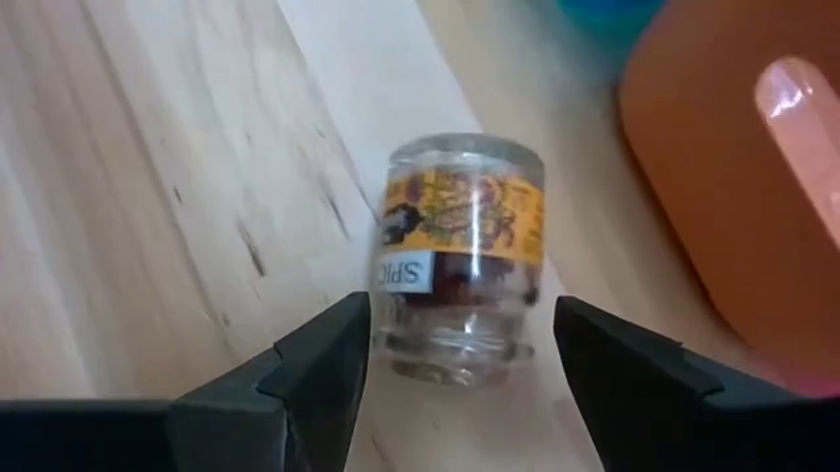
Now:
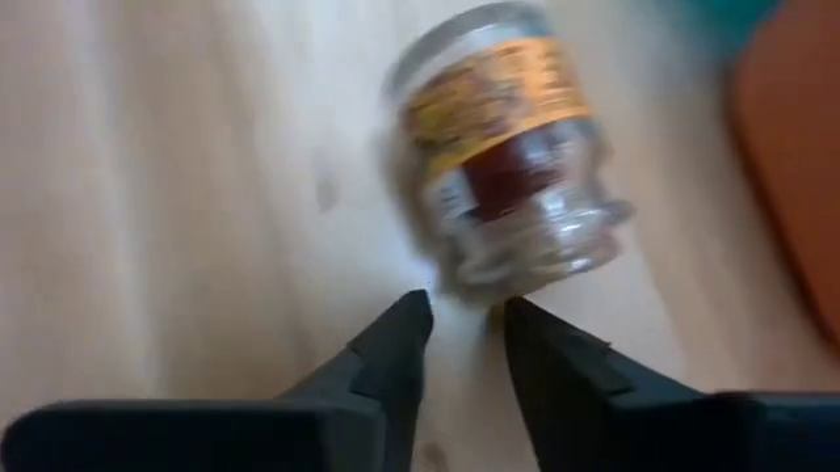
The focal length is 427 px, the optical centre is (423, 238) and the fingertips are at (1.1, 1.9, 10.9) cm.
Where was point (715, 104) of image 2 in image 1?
[603, 120]
